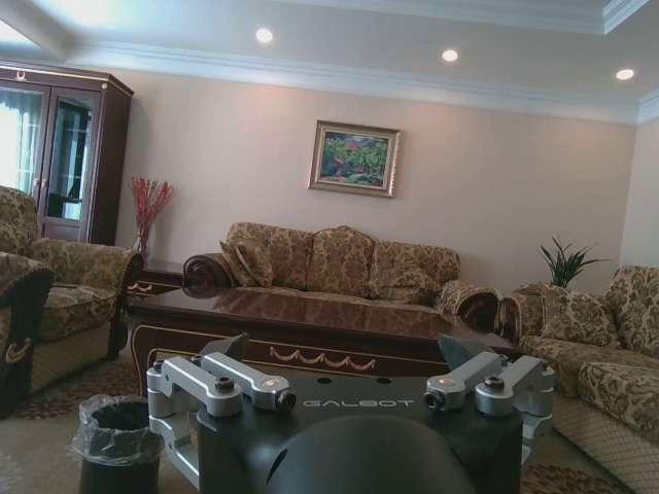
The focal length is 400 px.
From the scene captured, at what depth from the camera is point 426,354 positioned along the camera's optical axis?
5.573ft

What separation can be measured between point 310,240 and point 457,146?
5.401ft

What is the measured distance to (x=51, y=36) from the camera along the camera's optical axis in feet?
11.898

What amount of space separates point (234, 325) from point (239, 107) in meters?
2.718

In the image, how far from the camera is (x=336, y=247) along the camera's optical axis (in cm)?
350.2

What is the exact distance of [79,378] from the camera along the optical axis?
2077mm

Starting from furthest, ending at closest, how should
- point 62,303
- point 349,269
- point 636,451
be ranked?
point 349,269, point 62,303, point 636,451

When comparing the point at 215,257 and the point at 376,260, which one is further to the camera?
the point at 376,260

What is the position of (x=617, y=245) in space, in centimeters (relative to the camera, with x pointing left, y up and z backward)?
(-273.5, 3.4, -373.0)

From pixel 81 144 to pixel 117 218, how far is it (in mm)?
728

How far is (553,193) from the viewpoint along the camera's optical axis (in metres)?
3.744

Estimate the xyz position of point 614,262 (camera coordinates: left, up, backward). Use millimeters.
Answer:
(-2684, -128, -3700)

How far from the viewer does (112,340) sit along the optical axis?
2.354m

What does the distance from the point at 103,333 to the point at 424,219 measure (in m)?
2.762

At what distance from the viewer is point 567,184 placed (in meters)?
3.742

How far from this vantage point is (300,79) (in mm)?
3792

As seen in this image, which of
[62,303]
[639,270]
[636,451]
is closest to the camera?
[636,451]

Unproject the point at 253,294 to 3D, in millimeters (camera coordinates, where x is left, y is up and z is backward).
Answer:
(420, -271, -2389)

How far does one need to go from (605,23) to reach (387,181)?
191.3 cm

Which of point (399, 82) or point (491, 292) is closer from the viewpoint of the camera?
point (491, 292)

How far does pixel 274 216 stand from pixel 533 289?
2.263 metres

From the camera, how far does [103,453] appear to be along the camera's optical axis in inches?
43.52

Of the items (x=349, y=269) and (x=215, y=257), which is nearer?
(x=215, y=257)
